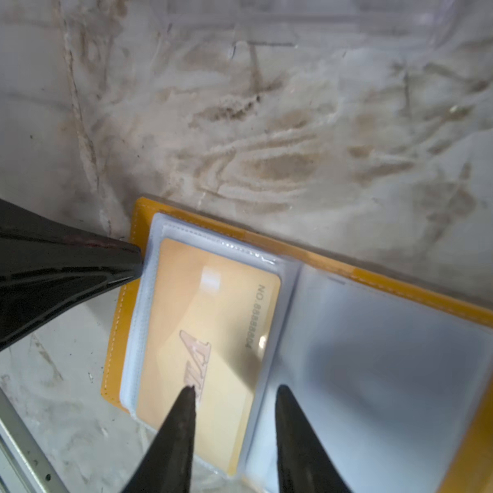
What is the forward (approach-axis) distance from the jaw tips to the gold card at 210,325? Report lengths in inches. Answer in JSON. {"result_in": 1}
